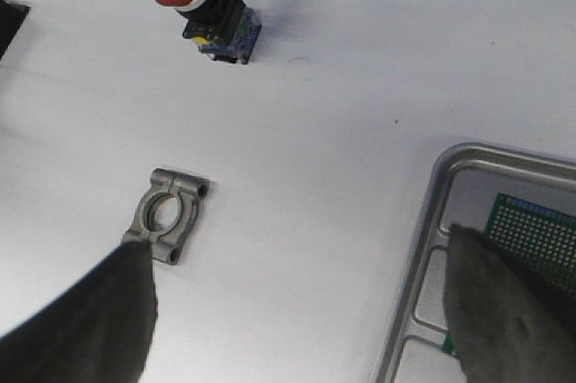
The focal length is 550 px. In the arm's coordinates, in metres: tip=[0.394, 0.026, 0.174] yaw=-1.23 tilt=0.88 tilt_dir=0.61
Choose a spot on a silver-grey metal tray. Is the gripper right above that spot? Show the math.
Silver-grey metal tray: at (474, 172)
Going straight down, the gripper lands at: (414, 348)
Gap right in the picture ~ 0.040 m
Gap up in the picture ~ 0.081 m
Picture right, in the arm's axes = (cos(yaw), sin(yaw)) = (cos(-1.23), sin(-1.23)) = (0.334, -0.942)
Picture up, in the arm's axes = (-sin(yaw), cos(yaw)) = (0.942, 0.334)
Move = gap right * picture right + gap up * picture up = 0.040 * (0.334, -0.942) + 0.081 * (0.942, 0.334) = (0.090, -0.011) m
Target = tip + move = (0.394, 0.026) + (0.090, -0.011) = (0.484, 0.015) m
Distance to move = sqrt(0.090**2 + (-0.011)**2) = 0.091 m
Lined up (within 0.02 m)? 0.091 >= 0.02, so no
